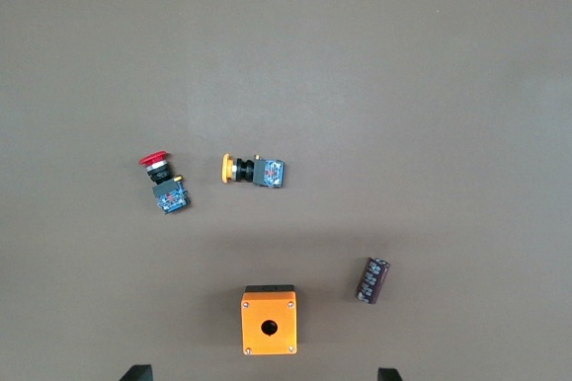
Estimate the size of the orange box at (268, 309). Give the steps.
Physical span ~ 9.4 cm
Endpoints: (268, 285), (269, 353)
Span in pixels = sqrt((269 - 268)**2 + (353 - 285)**2) = 68 px
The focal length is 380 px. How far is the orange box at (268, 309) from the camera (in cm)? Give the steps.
Depth = focal length * physical span / span in pixels = 380 * 9.4 / 68 = 52.5 cm
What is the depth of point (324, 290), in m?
0.562
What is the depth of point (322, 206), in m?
0.537
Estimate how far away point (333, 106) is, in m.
0.510
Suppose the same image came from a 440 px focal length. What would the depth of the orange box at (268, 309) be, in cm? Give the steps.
Depth = focal length * physical span / span in pixels = 440 * 9.4 / 68 = 60.8 cm
